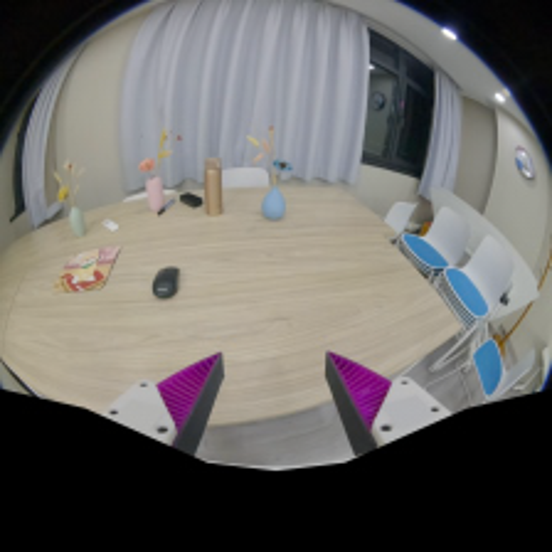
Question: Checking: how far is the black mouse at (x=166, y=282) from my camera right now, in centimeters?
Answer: 43.9 centimeters

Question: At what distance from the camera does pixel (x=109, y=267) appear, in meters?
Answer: 0.490 meters

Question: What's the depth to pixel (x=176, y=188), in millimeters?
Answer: 1273 millimeters

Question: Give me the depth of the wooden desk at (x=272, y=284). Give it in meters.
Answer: 0.522 meters

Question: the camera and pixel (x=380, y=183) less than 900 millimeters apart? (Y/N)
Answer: N

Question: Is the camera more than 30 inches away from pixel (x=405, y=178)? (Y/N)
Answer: Y

